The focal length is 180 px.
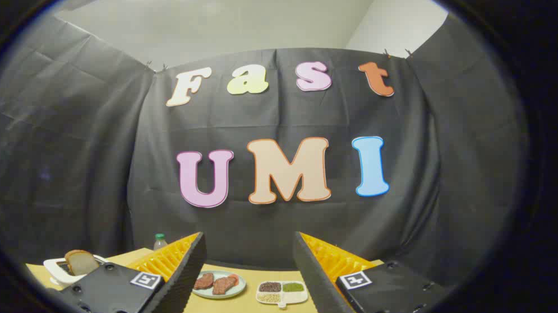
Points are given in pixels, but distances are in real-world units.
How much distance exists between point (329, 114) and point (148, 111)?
1.000m

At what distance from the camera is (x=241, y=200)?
725 mm

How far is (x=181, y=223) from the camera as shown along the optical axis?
0.719 metres

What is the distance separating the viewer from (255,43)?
1.366 metres

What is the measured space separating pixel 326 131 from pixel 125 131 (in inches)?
41.02

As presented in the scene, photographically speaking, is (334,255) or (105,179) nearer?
(334,255)

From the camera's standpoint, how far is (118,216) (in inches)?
25.76

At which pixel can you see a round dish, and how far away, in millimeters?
(236, 289), 425 millimeters

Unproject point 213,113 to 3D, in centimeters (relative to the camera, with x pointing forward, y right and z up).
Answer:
(81.1, -30.3, 23.5)

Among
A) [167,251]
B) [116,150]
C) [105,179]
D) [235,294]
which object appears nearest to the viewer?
[167,251]

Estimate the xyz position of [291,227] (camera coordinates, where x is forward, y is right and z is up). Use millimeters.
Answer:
(690, 56, -327)

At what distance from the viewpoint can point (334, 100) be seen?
785 mm

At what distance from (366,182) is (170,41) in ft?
6.750

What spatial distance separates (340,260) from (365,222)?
0.708m

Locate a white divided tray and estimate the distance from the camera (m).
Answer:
[299, 296], 0.391 m

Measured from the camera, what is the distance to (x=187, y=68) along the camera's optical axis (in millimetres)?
919

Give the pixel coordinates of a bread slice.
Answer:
[81, 261]

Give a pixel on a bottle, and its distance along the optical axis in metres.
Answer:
(160,241), 0.428 metres

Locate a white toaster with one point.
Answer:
[55, 270]

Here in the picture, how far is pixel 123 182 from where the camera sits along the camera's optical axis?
720 millimetres

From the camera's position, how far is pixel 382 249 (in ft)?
2.074

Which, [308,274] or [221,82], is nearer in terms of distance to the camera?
[308,274]
